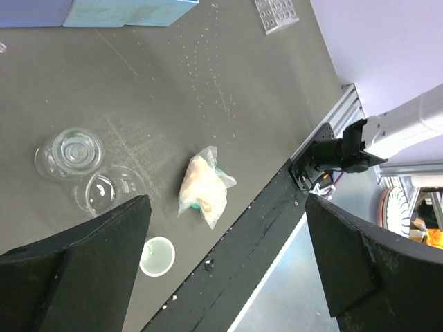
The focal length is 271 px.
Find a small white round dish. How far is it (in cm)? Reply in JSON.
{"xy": [157, 256], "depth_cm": 32.0}
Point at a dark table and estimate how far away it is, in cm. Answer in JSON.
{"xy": [138, 83], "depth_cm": 35.2}
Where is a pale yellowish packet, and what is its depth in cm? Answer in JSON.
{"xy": [202, 188], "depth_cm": 36.5}
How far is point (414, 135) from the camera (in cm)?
39.7
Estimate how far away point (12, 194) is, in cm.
25.9
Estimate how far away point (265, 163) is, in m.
0.505
